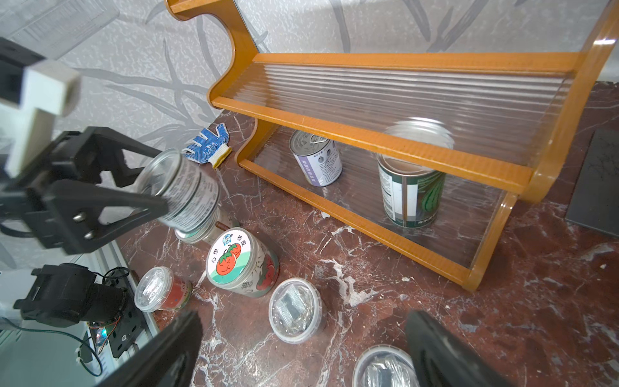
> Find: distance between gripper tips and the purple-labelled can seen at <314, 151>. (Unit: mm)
277
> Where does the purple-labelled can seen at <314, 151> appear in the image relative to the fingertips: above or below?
above
